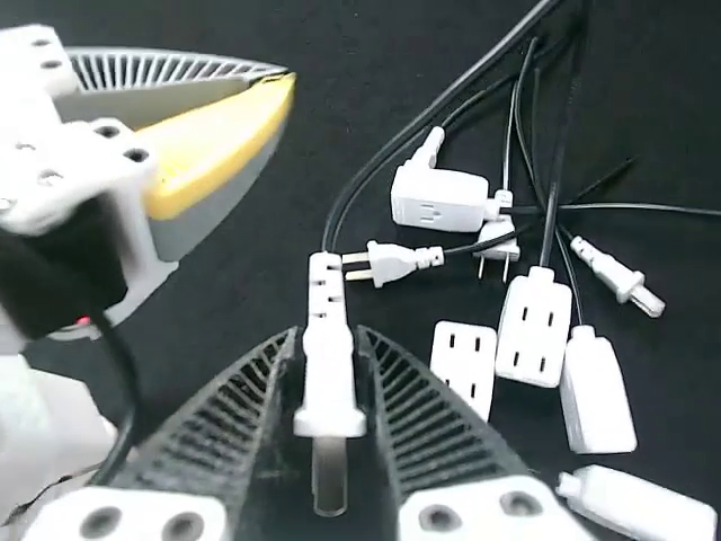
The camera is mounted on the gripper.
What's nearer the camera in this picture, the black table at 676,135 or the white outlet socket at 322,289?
the white outlet socket
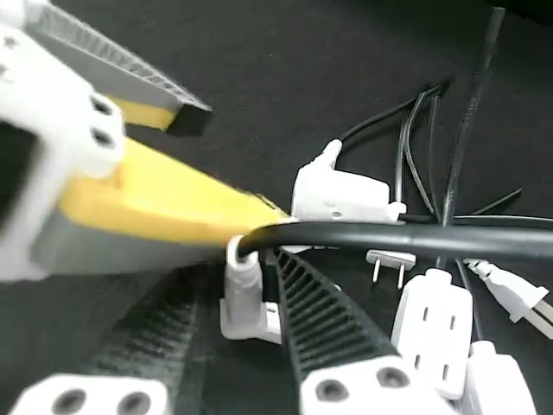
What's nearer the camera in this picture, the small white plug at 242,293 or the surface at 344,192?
the small white plug at 242,293
